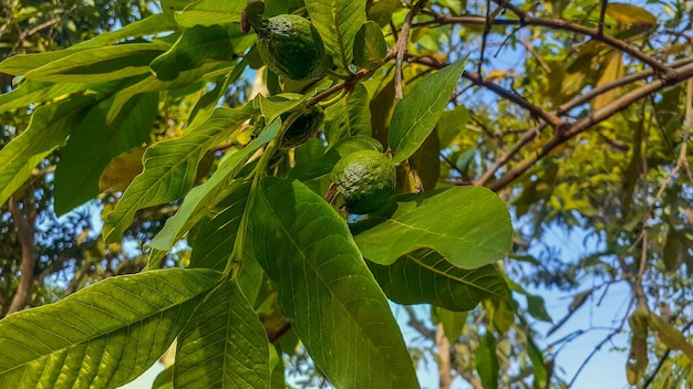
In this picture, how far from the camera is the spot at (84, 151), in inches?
35.3 inches
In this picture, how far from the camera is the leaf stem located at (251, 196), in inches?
26.2 inches
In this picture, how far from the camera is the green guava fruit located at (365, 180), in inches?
25.2 inches
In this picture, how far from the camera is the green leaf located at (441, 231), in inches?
23.6 inches
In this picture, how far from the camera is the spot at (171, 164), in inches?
26.3 inches
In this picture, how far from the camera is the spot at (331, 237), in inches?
23.8 inches
